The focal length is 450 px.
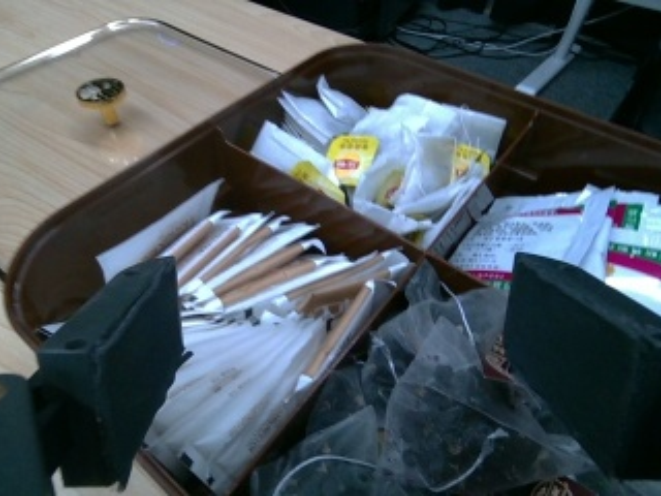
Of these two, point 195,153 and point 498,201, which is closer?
point 195,153

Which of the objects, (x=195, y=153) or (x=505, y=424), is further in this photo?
(x=195, y=153)

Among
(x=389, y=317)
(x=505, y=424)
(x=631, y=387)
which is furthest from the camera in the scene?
(x=389, y=317)

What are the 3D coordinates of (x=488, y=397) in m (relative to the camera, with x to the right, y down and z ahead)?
(0.048, 0.045, 0.138)

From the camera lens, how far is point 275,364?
0.151 meters

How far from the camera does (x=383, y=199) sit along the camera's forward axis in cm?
22.3

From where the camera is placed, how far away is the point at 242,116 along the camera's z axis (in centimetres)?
23.9

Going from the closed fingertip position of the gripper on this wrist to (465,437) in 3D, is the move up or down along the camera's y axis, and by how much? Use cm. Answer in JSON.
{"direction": "down", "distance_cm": 4.7}

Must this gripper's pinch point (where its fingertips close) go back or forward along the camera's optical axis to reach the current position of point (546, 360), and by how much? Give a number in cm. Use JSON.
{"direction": "back", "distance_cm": 2.7}

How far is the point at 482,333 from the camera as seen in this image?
0.526 ft

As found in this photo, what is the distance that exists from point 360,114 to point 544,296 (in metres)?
0.208

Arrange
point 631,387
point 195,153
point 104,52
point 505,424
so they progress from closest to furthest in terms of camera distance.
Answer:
point 631,387
point 505,424
point 195,153
point 104,52

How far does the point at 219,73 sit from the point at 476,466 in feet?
1.138

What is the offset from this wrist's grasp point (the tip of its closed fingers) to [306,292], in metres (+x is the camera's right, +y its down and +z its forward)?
(-0.012, 0.008, 0.059)

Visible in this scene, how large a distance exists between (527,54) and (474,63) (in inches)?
9.58

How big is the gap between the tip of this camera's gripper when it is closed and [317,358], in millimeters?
52

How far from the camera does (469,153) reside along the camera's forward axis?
9.25 inches

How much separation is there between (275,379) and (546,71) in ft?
6.122

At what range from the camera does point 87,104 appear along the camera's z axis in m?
0.291

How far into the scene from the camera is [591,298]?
0.258 ft

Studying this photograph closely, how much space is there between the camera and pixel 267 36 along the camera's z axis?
419mm

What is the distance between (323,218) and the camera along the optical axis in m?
0.211

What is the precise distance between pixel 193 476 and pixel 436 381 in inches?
3.14

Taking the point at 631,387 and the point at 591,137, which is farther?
the point at 591,137

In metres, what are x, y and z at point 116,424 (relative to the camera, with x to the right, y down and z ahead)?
(-0.032, 0.027, 0.065)

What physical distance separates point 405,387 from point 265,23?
1.333 feet

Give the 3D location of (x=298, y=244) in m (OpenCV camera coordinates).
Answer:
(-0.015, -0.001, 0.202)
